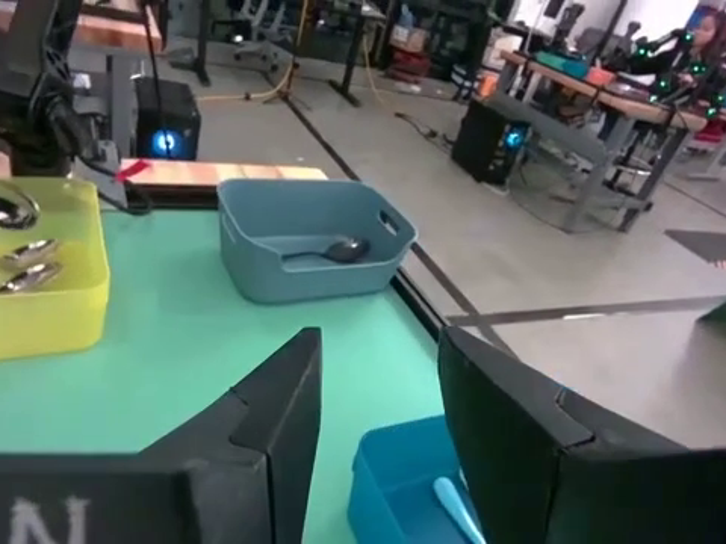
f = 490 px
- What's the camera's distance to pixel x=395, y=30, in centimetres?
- I'd estimate 506.0 centimetres.
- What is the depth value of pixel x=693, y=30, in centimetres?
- It's roughly 301.9 centimetres from the lens.
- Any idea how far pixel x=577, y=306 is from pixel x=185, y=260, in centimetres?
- Estimated: 224.6 centimetres.
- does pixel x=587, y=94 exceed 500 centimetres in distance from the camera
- no
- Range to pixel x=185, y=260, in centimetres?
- I'd estimate 53.3 centimetres.
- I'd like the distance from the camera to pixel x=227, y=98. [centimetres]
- Somewhere near 371.7 centimetres.
